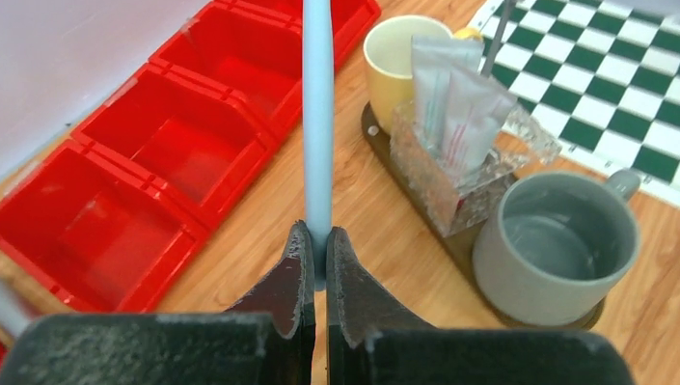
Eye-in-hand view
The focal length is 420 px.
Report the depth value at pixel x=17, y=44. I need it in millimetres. 462
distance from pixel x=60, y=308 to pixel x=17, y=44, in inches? 12.0
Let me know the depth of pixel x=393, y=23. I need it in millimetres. 392
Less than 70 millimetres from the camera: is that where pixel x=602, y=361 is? Yes.
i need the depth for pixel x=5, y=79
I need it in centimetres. 47.2
